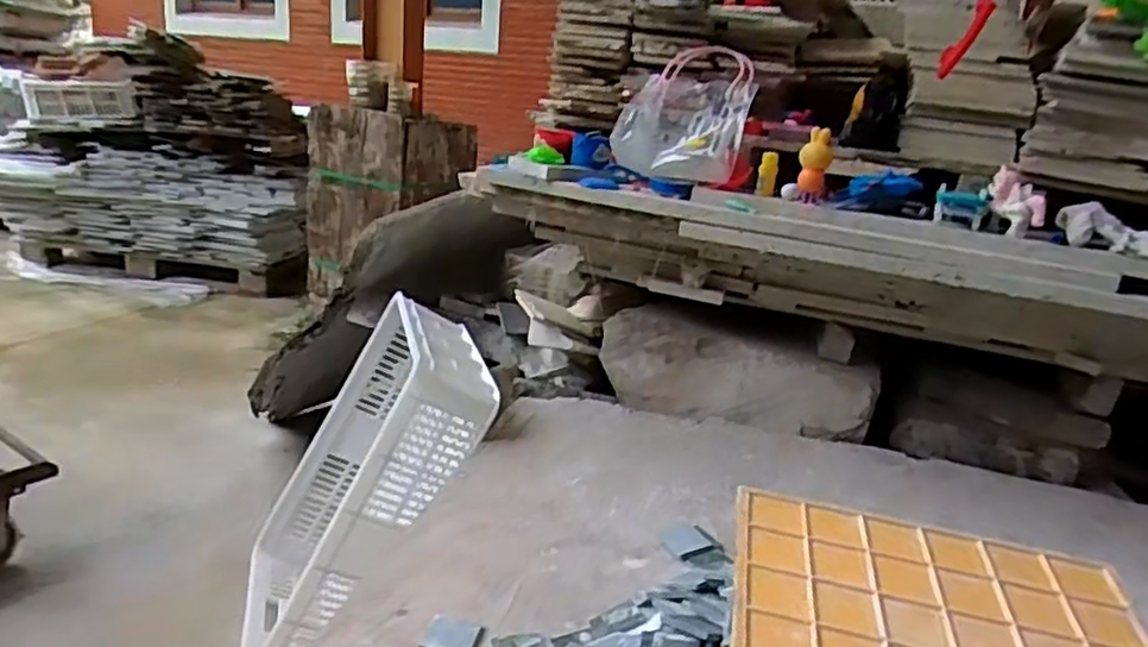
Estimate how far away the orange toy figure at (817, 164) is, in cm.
98.0
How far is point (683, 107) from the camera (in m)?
1.042
